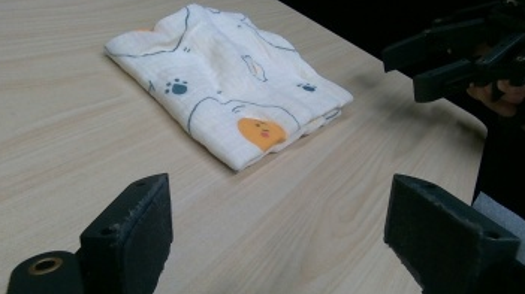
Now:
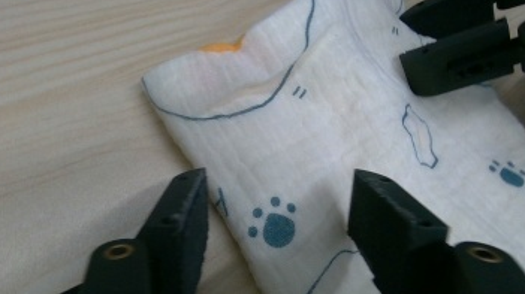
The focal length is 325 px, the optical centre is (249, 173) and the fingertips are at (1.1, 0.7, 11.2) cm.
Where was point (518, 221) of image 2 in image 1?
[311, 101]
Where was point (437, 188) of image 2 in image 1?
[268, 88]
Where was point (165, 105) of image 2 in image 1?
[118, 52]
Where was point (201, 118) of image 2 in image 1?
[137, 55]
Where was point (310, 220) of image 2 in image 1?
[195, 86]
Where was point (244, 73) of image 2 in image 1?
[157, 39]
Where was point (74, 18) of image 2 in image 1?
[61, 27]
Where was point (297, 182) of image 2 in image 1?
[187, 75]
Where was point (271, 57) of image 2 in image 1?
[169, 32]
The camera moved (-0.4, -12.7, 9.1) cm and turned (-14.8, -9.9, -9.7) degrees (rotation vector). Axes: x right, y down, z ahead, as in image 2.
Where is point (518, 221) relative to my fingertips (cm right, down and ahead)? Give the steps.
Match in image 1: (311, 101)
Lens distortion: small
Without the rotation = (311, 101) rotated by (14.8, 9.9, 9.7) degrees = (402, 18)
Disparity in y = 18 − 221 = -203 px
Pixels from centre = 18 − 173 = -155 px
Depth = (focal length × move down − pixels from centre × move ahead) / disparity = (325 × (-12.7) − (-155) × 9.1) / (-203) = (-4127.5 − (-1410.5)) / (-203) = -2717 / (-203) = 13.4 cm
Right of the camera = (x − centre x) × depth / focal length = (518 − 249) × 13.4 / 325 = 11.1 cm
Down from the camera = (y − centre y) × depth / focal length = (221 − 173) × 13.4 / 325 = 2.0 cm
From the fingertips = (right, down, depth) − fingertips = (11.1, 2.0, 13.4) − (1.1, 0.7, 11.2) = (10.0, 1.3, 2.2) cm
Would the fingertips close on that exact spot? no
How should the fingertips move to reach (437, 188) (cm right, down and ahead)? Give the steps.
Match in image 1: (268, 88)
Lens distortion: small
Without the rotation = (268, 88) rotated by (14.8, 9.9, 9.7) degrees = (355, -4)
Disparity in y = -4 − 188 = -192 px
Pixels from centre = -4 − 173 = -177 px
Depth = (focal length × move down − pixels from centre × move ahead) / disparity = (325 × (-12.7) − (-177) × 9.1) / (-192) = (-4127.5 − (-1610.7)) / (-192) = -2516.8 / (-192) = 13.1 cm
Right of the camera = (x − centre x) × depth / focal length = (437 − 249) × 13.1 / 325 = 7.6 cm
Down from the camera = (y − centre y) × depth / focal length = (188 − 173) × 13.1 / 325 = 0.6 cm
From the fingertips = (right, down, depth) − fingertips = (7.6, 0.6, 13.1) − (1.1, 0.7, 11.2) = (6.5, -0.1, 1.9) cm
Would the fingertips close on that exact spot? no
